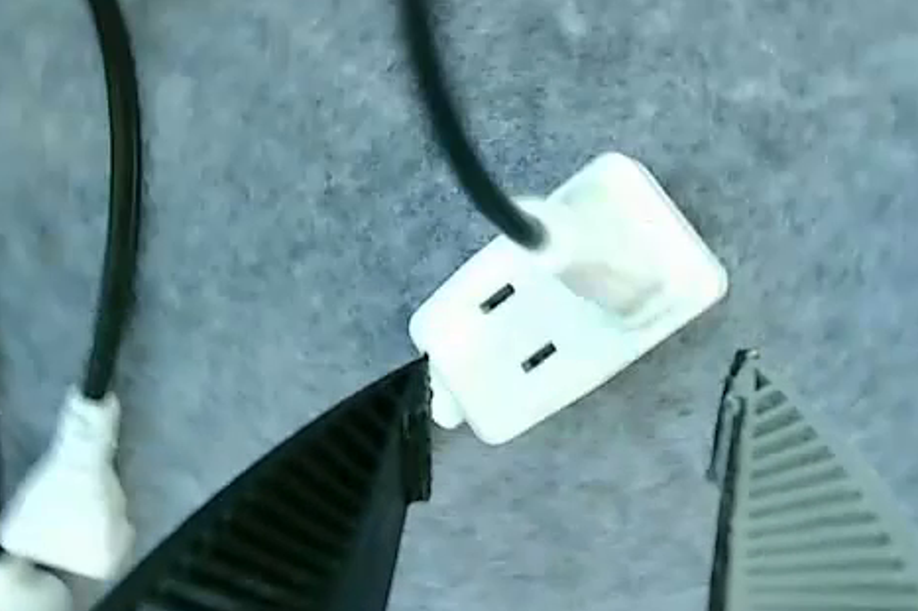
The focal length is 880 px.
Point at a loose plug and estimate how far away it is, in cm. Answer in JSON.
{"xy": [63, 499], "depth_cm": 17.4}
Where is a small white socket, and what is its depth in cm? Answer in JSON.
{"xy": [571, 303], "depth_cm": 15.6}
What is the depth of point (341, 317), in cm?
16.9
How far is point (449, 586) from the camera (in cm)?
19.6
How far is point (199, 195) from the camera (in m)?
0.160
